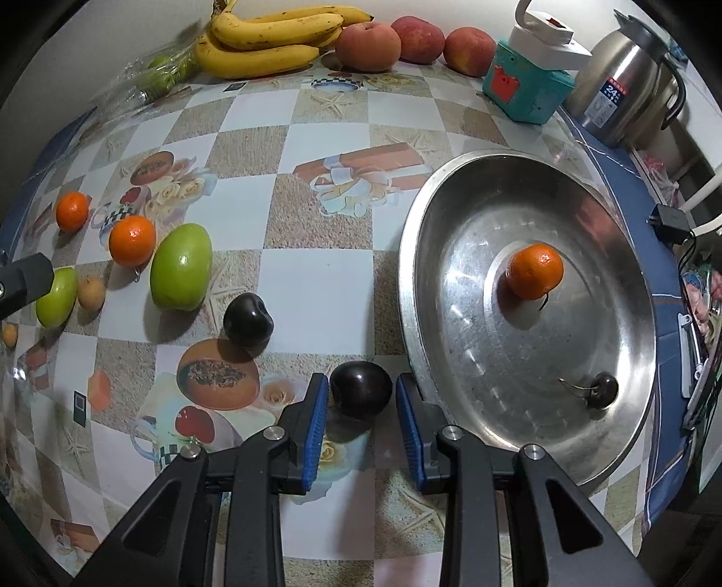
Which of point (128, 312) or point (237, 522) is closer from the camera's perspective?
point (237, 522)

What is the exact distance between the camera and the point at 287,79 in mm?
209

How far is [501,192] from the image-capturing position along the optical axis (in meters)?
0.168

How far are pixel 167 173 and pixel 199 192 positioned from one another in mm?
54

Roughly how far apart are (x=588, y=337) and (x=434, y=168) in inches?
6.79

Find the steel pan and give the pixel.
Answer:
(641, 343)

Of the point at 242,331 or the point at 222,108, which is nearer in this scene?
the point at 242,331

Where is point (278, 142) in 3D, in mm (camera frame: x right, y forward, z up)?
(-63, 180, 130)

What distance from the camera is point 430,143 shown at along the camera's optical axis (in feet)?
0.616

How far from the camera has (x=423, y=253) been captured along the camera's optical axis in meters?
0.133

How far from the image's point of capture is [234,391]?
0.133 m

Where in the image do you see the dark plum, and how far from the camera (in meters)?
(360, 389), 0.116 meters

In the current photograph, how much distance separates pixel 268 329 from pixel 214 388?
0.048 meters

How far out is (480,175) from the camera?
0.505 feet

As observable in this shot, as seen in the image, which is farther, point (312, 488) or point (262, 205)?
point (262, 205)

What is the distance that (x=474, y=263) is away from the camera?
161 millimetres

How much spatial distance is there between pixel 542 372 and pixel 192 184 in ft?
0.916

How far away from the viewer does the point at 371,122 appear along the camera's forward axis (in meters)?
0.191

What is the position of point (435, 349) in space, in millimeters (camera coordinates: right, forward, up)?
(37, 132, -19)
